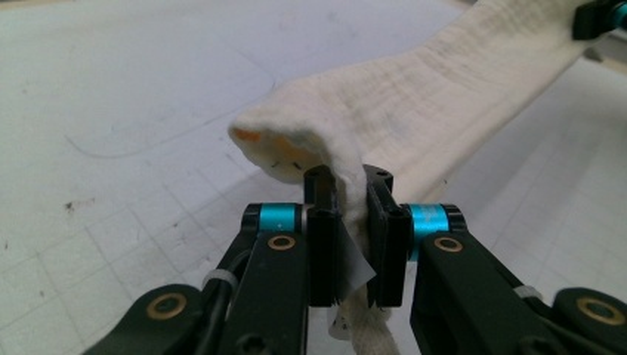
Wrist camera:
I'm checking: the surface at (463, 271) further than 0.04 meters from the camera?
=> yes
From where this photo was taken, how far away is the cloth @ (414, 111)?
=> approximately 0.168 meters
Estimate the distance that separates the cloth @ (414, 111) and the surface at (124, 51).
=> approximately 0.231 meters
Tell me the distance from the viewpoint to the surface at (549, 27).
=> approximately 0.221 meters
What depth does the camera see the surface at (383, 120) at?
=> approximately 0.155 meters
